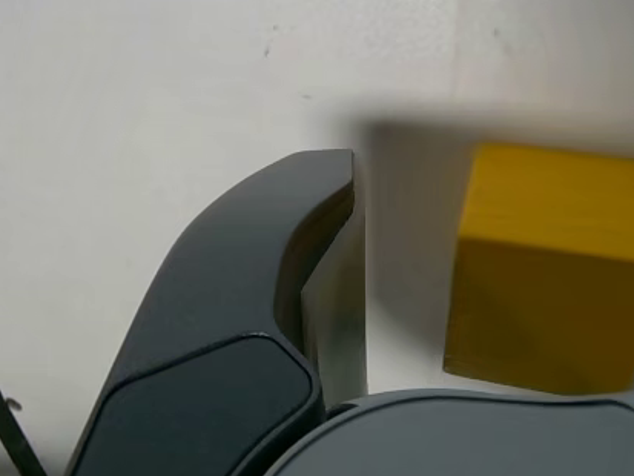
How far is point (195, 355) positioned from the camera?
7.6 centimetres

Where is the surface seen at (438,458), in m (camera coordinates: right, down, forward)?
(0.012, 0.022, 0.058)

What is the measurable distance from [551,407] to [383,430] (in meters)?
0.018

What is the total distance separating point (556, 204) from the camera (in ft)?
0.378

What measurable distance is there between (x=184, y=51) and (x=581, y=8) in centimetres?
9.3

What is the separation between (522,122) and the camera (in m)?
0.135

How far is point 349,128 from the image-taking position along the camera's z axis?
0.150 m

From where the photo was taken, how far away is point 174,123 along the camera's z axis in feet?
0.544

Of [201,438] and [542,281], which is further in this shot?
[542,281]

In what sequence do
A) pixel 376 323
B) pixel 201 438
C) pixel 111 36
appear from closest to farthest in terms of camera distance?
pixel 201 438, pixel 111 36, pixel 376 323

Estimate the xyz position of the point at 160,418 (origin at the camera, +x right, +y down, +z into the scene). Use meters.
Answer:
(-0.018, 0.021, 0.069)

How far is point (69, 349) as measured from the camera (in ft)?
0.825

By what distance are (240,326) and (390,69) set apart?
82mm

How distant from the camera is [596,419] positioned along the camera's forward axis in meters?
0.059

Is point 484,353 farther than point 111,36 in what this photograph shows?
No

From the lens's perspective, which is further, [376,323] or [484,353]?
[376,323]

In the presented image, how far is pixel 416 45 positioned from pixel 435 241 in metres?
0.055

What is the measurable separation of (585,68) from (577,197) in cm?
2.9

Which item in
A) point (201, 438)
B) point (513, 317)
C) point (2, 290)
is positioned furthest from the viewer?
point (2, 290)

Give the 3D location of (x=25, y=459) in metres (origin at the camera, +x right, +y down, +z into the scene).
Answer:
(-0.158, 0.121, 0.331)

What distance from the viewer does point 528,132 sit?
136 millimetres

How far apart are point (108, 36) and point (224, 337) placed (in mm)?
110

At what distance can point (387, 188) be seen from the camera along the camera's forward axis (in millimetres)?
157
